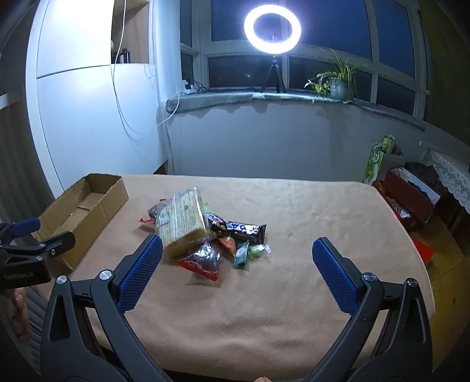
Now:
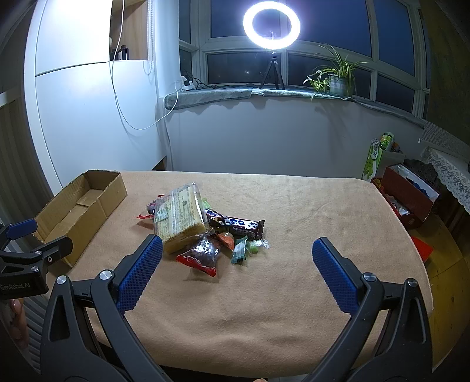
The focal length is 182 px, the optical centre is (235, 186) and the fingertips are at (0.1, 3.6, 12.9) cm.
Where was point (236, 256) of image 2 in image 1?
[238, 260]
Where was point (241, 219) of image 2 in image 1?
[242, 223]
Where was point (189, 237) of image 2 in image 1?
[190, 242]
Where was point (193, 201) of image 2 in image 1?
[194, 205]
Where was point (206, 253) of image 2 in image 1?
[207, 258]
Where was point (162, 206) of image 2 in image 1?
[164, 210]
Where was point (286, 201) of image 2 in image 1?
[288, 205]
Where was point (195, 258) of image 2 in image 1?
[196, 263]
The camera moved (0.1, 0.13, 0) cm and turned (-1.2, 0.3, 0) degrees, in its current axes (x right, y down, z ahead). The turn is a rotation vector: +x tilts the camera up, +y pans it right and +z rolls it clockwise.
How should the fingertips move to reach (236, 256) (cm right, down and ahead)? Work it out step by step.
Match in image 1: (238, 260)
Lens distortion: small
Without the rotation = (238, 260) rotated by (1.2, -0.3, 0) degrees = (237, 256)
Disparity in x = 237 - 236 = 1 px, too small to triangulate
Depth ≈ 25.4 cm
Right of the camera ≈ 0.1 cm
Down from the camera ≈ 10.3 cm
Offset = (right, down, depth) - fingertips = (0.1, 10.3, 25.4) - (0.1, 3.6, 12.9) = (0.0, 6.7, 12.5) cm
Would the fingertips close on that exact spot? no
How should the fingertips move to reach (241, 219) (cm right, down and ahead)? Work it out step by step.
Match in image 1: (242, 223)
Lens distortion: small
Without the rotation = (242, 223) rotated by (1.2, -0.3, 0) degrees = (241, 219)
Disparity in x = 241 - 241 = 0 px, too small to triangulate
Depth ≈ 30.9 cm
Right of the camera = (x - centre x) * depth / focal length = (241 - 235) * 30.9 / 182 = 1.0 cm
Down from the camera = (y - centre y) * depth / focal length = (219 - 186) * 30.9 / 182 = 5.6 cm
Offset = (right, down, depth) - fingertips = (1.0, 5.6, 30.9) - (0.1, 3.6, 12.9) = (0.9, 2.0, 18.0) cm
Would the fingertips close on that exact spot? no
